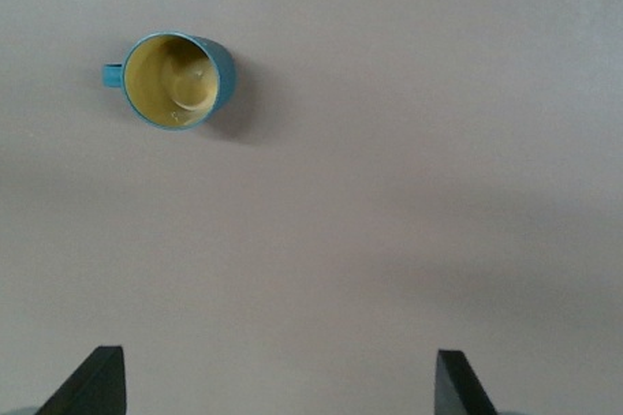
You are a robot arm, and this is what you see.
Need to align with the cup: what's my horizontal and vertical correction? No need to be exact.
Left: 131 mm, then up: 107 mm.

